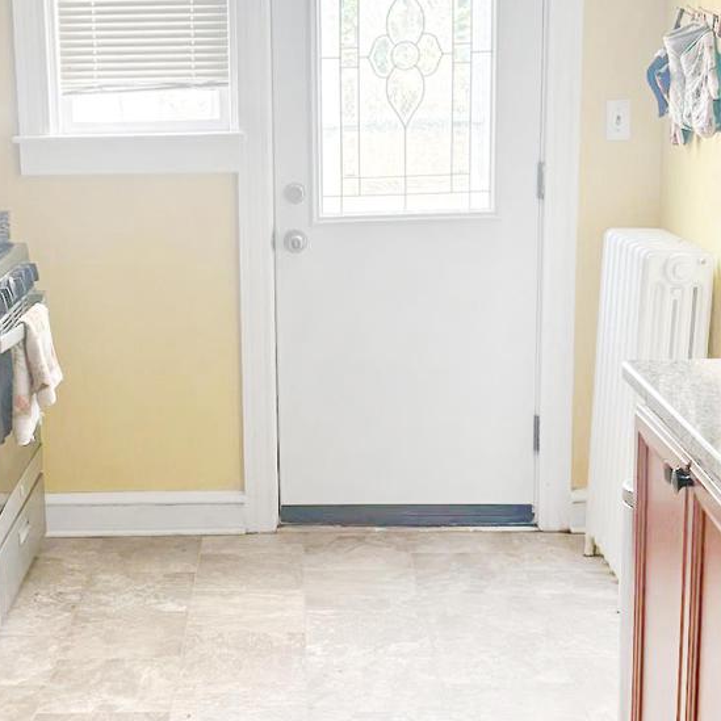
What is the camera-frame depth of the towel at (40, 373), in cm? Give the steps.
Edges: (36, 303), (36, 437)
Actual size parallel to the image plane ≈ 36.5 cm
Size in pixels = 437 - 303 = 134 px
Focal length ≈ 1510 px
Distance = focal length * actual size / size in pixels = 1510 * 36.5 / 134 = 411.3 cm
